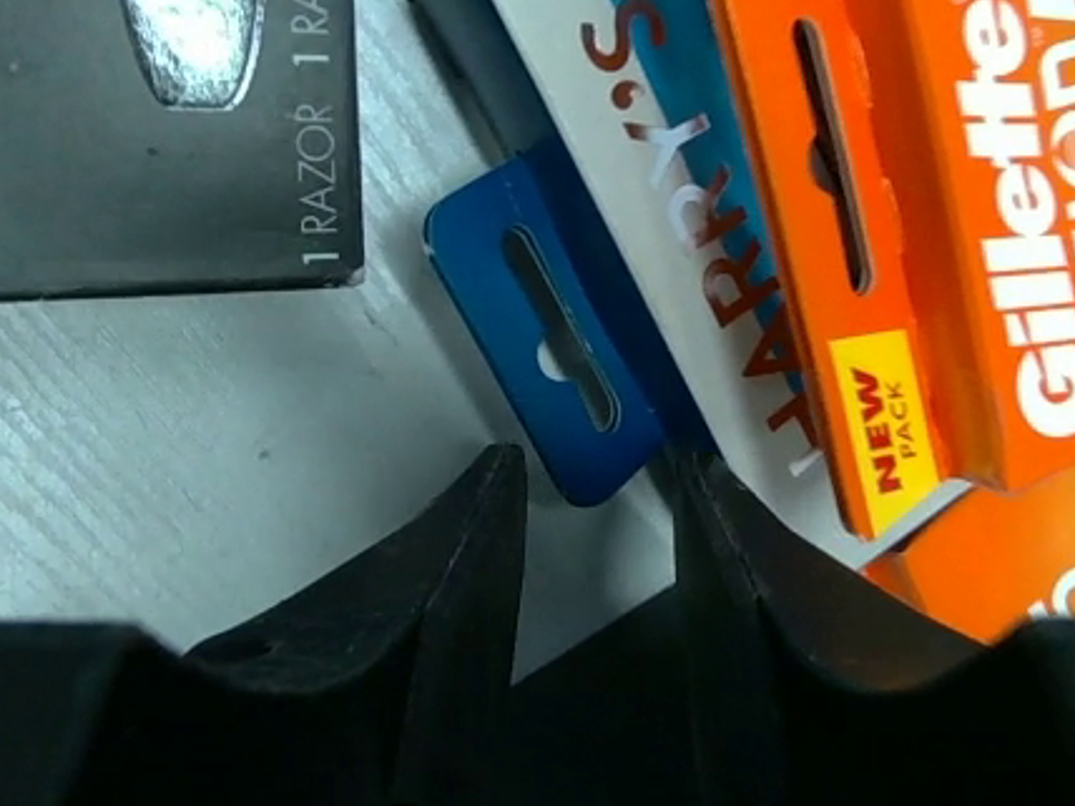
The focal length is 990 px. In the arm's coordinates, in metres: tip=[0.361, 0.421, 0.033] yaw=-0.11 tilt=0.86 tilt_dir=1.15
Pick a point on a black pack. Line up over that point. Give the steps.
Black pack: pixel (54, 31)
Where the gripper would land: (581, 452)
Error right in the image ≈ -0.064 m
Error up in the image ≈ 0.049 m
Image right, in the arm's axes = (cos(yaw), sin(yaw)) = (cos(-0.11), sin(-0.11)) = (0.994, -0.110)
Image up, in the arm's axes = (-sin(yaw), cos(yaw)) = (0.110, 0.994)
Move = error right × image right + error up × image up = -0.064 × (0.994, -0.110) + 0.049 × (0.110, 0.994) = (-0.058, 0.056) m
Goal = tip + move = (0.361, 0.421) + (-0.058, 0.056) = (0.303, 0.477) m
Distance to move = √((-0.058)² + 0.056²) = 0.081 m
Lined up already (within 0.02 m)? 0.081 ≥ 0.02, so no
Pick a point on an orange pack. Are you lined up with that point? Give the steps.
Orange pack: pixel (1008, 106)
Where the gripper would land: (581, 452)
Error right in the image ≈ 0.045 m
Error up in the image ≈ 0.048 m
Image right, in the arm's axes = (cos(yaw), sin(yaw)) = (cos(-0.11), sin(-0.11)) = (0.994, -0.110)
Image up, in the arm's axes = (-sin(yaw), cos(yaw)) = (0.110, 0.994)
Move = error right × image right + error up × image up = 0.045 × (0.994, -0.110) + 0.048 × (0.110, 0.994) = (0.050, 0.043) m
Goal = tip + move = (0.361, 0.421) + (0.050, 0.043) = (0.411, 0.464) m
Distance to move = √(0.050² + 0.043²) = 0.066 m
Lined up (within 0.02 m)? 0.066 ≥ 0.02, so no
